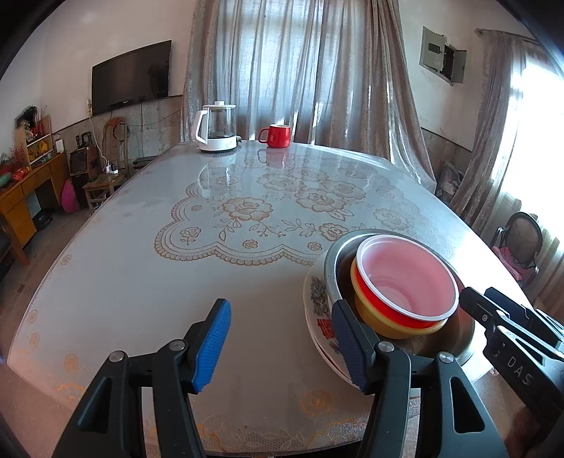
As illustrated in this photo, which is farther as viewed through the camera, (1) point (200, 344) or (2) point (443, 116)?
(2) point (443, 116)

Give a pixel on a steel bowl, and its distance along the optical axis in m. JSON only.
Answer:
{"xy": [333, 260], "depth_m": 0.184}

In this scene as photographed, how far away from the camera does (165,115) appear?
5.180ft

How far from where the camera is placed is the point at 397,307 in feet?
0.458

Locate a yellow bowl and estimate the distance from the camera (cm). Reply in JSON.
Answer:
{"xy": [373, 317], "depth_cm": 15.3}

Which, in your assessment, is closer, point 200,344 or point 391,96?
point 200,344

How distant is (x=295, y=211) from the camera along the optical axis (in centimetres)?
39.1

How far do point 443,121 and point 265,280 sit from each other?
2971 mm

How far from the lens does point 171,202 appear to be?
1.250 ft

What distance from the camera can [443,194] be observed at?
6.752 ft

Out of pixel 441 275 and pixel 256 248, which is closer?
pixel 441 275

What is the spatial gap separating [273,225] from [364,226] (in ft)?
0.556

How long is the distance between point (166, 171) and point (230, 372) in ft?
1.799

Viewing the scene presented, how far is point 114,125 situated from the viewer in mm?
1445

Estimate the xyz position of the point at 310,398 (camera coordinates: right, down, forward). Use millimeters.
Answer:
(26, 130, 150)

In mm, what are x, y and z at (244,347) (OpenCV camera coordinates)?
(-33, 95, 185)

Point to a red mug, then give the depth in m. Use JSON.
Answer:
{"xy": [277, 135], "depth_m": 0.730}

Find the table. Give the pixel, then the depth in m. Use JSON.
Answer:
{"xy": [140, 275], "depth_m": 0.233}

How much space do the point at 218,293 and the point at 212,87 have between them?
194.8 cm

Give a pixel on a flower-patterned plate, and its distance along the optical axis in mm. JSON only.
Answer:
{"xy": [319, 302], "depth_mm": 190}

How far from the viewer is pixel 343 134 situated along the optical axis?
1687 millimetres

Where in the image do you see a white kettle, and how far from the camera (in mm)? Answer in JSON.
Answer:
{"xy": [216, 127], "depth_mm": 621}

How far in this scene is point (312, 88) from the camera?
150.3 cm
